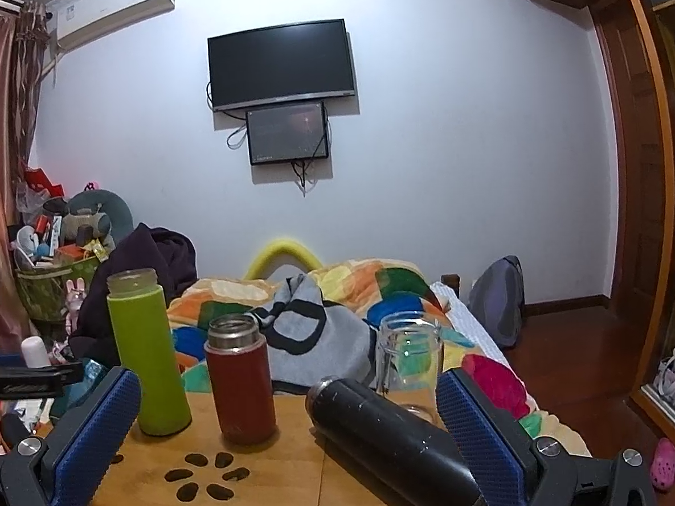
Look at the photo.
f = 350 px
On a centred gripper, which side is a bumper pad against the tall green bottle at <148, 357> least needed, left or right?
Right
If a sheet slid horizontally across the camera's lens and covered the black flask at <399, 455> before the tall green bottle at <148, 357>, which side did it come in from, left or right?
Right
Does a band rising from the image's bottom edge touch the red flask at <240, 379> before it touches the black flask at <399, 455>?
No
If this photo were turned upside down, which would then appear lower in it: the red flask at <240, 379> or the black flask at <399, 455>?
The red flask
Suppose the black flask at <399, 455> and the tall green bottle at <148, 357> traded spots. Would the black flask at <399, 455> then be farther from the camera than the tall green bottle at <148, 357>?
Yes
